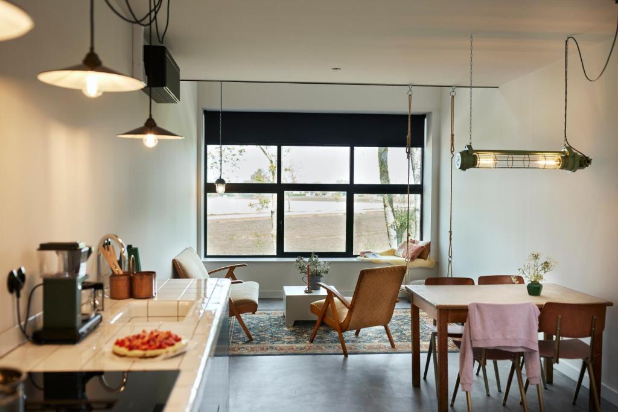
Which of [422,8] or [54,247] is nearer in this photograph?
[54,247]

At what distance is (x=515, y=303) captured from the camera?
3537mm

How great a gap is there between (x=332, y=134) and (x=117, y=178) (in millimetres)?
4801

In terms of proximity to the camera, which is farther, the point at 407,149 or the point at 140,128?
the point at 407,149

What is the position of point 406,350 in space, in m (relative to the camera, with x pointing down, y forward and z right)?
(1.45, 5.23, 0.98)

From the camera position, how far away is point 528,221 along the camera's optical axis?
528 cm

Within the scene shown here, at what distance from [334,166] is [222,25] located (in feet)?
14.4

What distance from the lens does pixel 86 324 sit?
2209 mm

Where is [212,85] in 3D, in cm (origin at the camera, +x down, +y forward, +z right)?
(-176, 762, -141)

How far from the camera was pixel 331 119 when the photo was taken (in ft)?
26.1

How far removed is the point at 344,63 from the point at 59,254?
3.44m

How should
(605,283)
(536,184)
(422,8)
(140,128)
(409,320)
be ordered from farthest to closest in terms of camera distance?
(409,320) → (536,184) → (605,283) → (422,8) → (140,128)

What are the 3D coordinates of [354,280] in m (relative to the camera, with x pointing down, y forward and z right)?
(1.11, 7.79, 0.68)

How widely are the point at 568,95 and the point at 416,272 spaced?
3789 mm

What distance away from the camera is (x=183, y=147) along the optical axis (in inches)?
252

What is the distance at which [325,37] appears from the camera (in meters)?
4.09

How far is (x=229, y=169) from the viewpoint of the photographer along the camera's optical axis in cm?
793

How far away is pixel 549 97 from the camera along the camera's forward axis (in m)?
4.94

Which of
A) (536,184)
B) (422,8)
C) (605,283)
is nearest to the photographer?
(422,8)

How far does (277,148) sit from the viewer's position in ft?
26.1

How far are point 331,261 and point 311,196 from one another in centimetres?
104

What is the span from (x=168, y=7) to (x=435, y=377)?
3321mm
